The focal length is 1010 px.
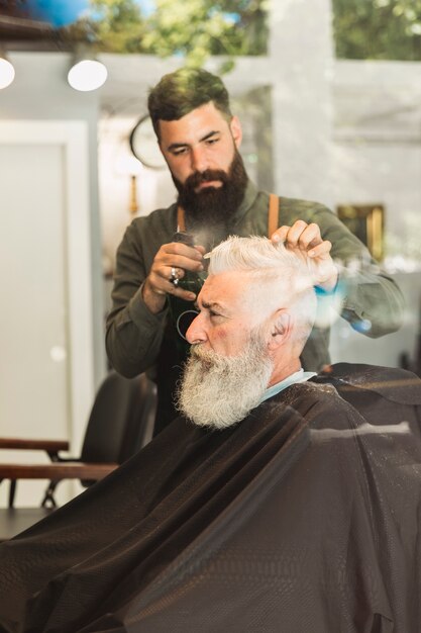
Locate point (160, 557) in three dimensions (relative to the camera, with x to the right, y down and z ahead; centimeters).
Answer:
(-10, 46, 195)

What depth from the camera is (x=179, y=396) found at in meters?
2.41

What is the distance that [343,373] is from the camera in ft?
7.32

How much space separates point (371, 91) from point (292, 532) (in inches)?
85.5

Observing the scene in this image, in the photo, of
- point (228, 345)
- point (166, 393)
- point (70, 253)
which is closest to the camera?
point (228, 345)

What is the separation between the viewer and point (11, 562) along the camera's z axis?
89.7 inches

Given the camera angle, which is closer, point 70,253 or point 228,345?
point 228,345

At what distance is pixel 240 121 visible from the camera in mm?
2619

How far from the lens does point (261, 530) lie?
75.9 inches

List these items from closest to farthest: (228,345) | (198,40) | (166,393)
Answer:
(228,345), (166,393), (198,40)

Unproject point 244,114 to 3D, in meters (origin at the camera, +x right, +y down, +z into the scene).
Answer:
(0.09, -0.54, 2.71)

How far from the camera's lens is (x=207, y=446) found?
2227mm

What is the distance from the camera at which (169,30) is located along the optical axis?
10.6ft

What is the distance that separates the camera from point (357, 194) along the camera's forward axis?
332 centimetres

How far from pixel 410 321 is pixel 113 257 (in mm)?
1139

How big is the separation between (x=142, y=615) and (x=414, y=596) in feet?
1.77

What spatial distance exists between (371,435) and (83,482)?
138cm

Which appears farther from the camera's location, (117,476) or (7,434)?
(7,434)

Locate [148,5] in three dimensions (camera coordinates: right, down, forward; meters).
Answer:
(-0.20, -0.99, 3.24)

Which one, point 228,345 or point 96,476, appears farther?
point 96,476

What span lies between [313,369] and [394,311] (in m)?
0.41

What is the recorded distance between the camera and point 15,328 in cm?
383

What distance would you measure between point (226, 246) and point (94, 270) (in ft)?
5.63
